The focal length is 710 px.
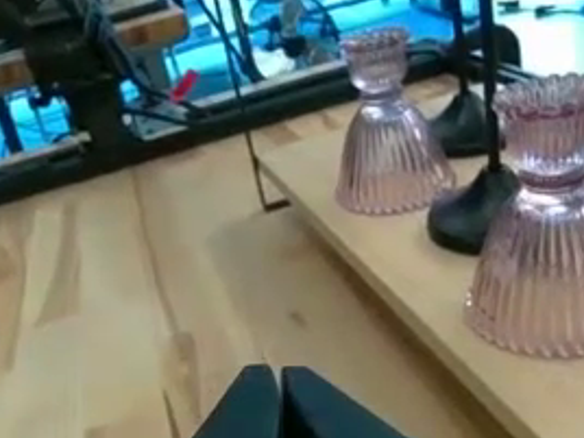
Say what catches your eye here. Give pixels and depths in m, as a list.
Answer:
- board (445, 299): 0.317 m

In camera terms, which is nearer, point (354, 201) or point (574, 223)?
point (574, 223)

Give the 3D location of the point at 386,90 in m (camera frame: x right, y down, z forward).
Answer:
(0.050, -0.069, 0.399)

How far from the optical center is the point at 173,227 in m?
0.562

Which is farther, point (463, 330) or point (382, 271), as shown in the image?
point (382, 271)

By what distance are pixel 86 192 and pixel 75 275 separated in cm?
18.5

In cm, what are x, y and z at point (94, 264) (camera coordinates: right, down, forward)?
(-15.1, 3.5, 53.1)

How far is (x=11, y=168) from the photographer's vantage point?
733mm

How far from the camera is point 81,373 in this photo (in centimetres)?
39.8

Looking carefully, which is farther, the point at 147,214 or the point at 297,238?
the point at 147,214

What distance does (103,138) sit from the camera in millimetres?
720

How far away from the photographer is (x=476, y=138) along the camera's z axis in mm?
451

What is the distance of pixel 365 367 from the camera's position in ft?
1.167

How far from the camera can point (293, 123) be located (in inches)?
29.47

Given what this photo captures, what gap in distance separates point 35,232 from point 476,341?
45.3 cm

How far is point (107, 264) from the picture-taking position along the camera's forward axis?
52.6cm

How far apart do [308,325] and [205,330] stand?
0.062m

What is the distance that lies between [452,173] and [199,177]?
0.964ft
